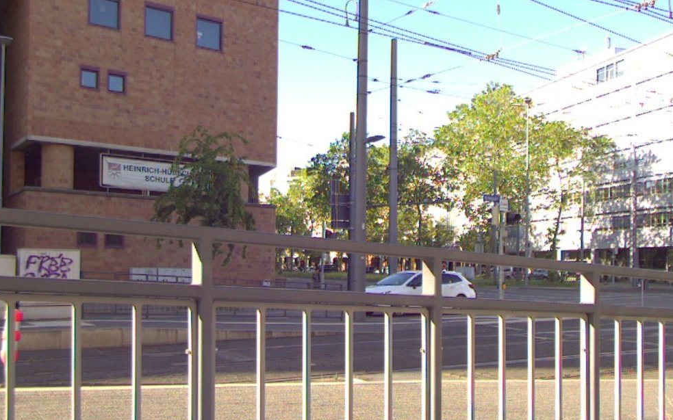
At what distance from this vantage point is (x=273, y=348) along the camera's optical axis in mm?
10568

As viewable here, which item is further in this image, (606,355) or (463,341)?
(463,341)

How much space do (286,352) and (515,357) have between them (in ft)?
11.2

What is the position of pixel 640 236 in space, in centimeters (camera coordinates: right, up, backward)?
(3173, -272, -7237)

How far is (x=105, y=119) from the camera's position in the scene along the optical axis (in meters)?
29.6

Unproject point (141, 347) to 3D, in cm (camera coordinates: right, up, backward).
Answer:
(-317, -214, -1065)

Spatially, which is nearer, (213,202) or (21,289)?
(21,289)

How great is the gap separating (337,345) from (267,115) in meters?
24.7

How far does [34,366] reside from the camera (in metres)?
8.37

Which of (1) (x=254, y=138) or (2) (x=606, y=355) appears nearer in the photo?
(2) (x=606, y=355)

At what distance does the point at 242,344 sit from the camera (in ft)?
36.8

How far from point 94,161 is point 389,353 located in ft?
94.3

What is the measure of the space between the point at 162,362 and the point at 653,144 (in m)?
72.1

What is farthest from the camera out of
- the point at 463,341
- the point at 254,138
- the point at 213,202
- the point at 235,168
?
the point at 254,138

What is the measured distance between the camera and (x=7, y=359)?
899 centimetres

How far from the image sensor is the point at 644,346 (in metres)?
11.8

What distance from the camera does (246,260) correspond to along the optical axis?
33501mm

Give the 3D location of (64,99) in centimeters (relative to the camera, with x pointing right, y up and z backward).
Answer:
(-1164, 453, -2857)

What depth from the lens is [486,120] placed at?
69.1 metres

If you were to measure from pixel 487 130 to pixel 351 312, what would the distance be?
51860 mm

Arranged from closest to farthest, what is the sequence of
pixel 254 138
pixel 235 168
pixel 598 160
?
pixel 235 168 < pixel 254 138 < pixel 598 160

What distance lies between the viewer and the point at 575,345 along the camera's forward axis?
38.9 feet

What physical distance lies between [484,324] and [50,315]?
9.51 meters
